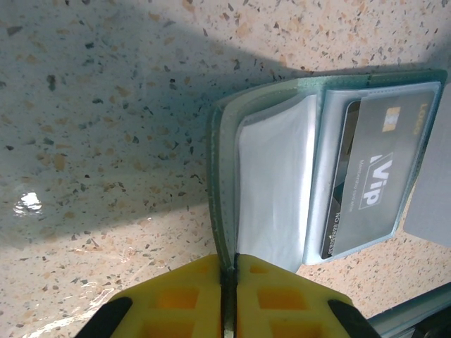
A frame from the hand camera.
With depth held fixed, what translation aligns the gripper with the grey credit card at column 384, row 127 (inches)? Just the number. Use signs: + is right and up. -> [2.7, 1.3]
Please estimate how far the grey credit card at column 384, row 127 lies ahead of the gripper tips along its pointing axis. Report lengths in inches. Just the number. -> 2.1
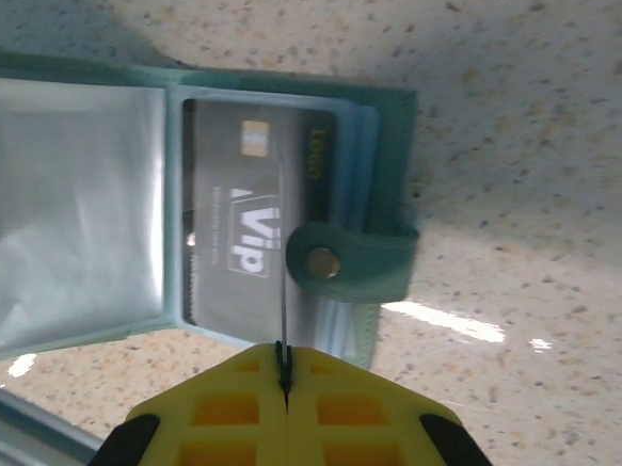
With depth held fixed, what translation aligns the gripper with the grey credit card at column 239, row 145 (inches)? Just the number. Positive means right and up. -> [-0.6, 1.3]
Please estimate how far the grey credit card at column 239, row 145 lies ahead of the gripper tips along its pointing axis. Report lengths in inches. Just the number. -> 2.5
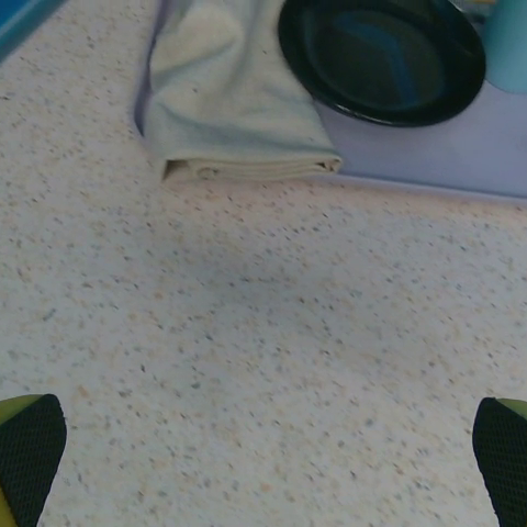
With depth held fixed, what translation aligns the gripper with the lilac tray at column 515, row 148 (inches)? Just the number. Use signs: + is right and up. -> [6.8, 0.3]
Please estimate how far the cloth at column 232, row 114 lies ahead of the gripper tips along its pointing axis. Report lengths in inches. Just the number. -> 7.7
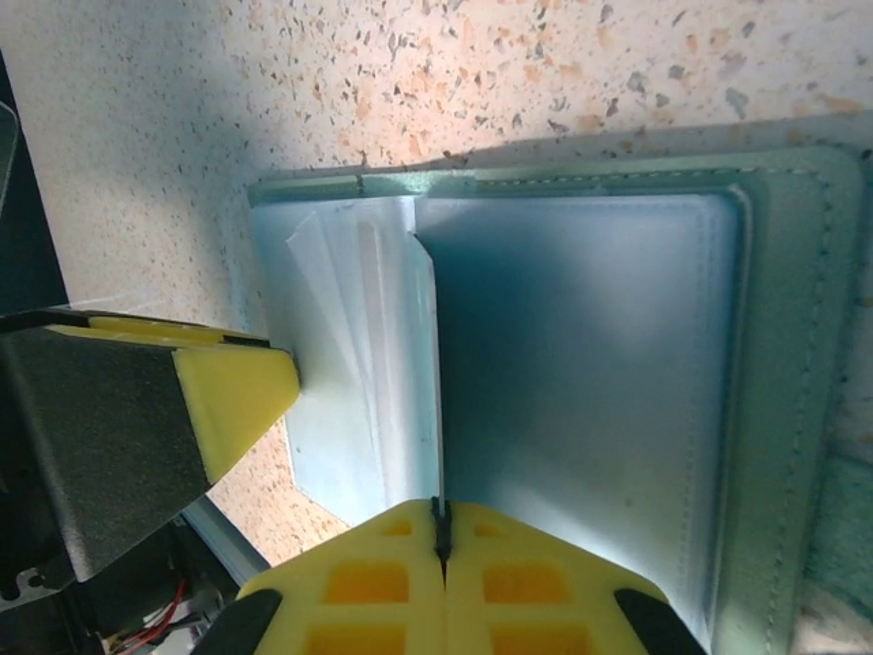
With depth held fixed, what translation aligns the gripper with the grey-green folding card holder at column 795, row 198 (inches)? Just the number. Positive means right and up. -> [1.8, 2.3]
